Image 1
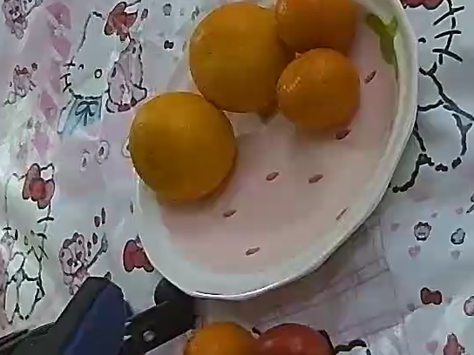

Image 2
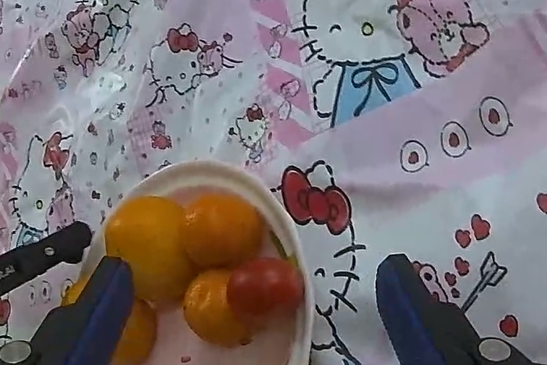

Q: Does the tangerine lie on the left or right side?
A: left
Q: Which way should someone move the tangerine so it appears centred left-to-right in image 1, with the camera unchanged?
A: left
